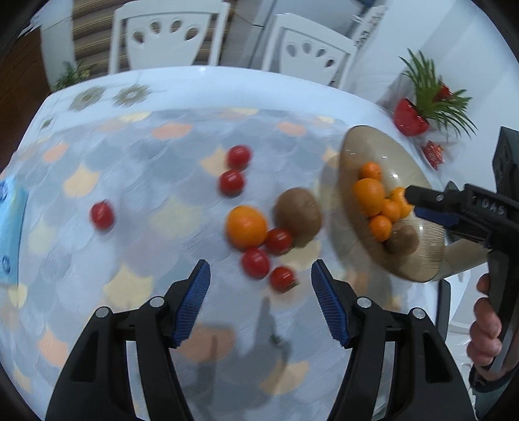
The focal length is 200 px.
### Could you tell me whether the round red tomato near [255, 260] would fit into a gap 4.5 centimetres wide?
yes

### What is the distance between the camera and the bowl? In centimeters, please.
30.7 centimetres

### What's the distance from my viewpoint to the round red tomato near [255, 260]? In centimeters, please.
18.9 centimetres

